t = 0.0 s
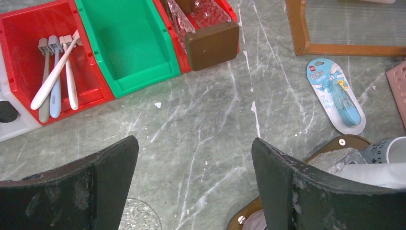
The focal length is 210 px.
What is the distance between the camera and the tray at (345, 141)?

Maybe 35.5 cm.

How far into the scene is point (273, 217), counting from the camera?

It's about 10.2 cm away.

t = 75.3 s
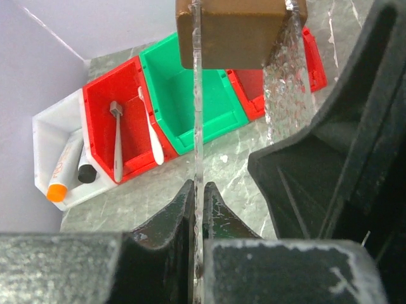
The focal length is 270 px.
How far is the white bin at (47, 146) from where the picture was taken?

Looks like 51.3 cm.

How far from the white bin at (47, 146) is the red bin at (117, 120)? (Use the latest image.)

It comes to 13.5 cm.

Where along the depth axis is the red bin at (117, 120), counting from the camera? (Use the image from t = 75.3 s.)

Estimated at 51.5 cm.

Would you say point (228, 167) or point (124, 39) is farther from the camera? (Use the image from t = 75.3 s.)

That would be point (124, 39).

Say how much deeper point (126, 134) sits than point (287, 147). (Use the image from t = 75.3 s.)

Around 40.3 cm deeper.

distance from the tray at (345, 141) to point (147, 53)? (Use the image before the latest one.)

Roughly 39.6 cm in a straight line.

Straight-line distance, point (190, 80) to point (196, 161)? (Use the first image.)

roughly 15.4 cm

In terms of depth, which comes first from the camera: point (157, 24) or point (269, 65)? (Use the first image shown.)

Pretty sure it's point (157, 24).

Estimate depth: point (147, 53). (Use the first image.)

40.4 cm from the camera.

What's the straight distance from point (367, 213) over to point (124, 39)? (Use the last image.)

61.7 cm or so.

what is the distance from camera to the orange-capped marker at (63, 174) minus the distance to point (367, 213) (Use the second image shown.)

40.6 cm farther.

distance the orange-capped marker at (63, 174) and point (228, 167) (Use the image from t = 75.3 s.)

Just about 28.3 cm.

